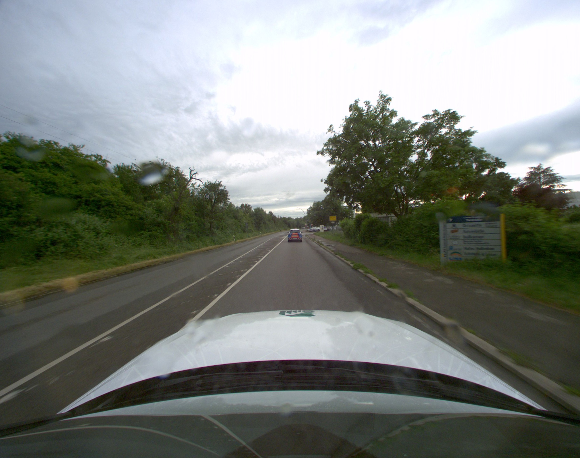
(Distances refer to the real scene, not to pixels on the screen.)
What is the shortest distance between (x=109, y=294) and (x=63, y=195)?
1375 cm

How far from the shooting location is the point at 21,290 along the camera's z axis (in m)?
6.11

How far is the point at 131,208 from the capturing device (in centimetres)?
1713

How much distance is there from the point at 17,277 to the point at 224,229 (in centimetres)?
3029

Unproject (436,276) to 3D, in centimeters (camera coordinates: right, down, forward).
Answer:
(394, 134, 603)

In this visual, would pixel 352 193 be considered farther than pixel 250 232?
No

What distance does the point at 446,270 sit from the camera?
6337 mm

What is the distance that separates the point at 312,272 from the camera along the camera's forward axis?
770 cm

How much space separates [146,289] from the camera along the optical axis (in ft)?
20.2

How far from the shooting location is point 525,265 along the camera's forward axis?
5777 millimetres

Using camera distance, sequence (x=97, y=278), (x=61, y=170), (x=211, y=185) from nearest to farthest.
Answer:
(x=97, y=278), (x=61, y=170), (x=211, y=185)

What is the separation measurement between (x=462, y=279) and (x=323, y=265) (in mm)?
4598

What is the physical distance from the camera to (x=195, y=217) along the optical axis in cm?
2626

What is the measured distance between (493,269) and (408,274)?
6.98ft

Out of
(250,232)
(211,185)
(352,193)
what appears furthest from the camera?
(250,232)

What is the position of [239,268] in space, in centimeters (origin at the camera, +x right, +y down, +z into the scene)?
(-218, 160, 866)

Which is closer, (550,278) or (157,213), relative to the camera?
(550,278)

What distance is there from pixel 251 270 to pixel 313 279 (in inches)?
108

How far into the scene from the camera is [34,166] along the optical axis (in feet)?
47.6

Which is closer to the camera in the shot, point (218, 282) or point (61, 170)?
point (218, 282)

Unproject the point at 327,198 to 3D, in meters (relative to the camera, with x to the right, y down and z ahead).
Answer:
(8.47, -7.24, 54.22)

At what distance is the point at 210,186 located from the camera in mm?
29108

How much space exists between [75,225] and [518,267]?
18472 mm
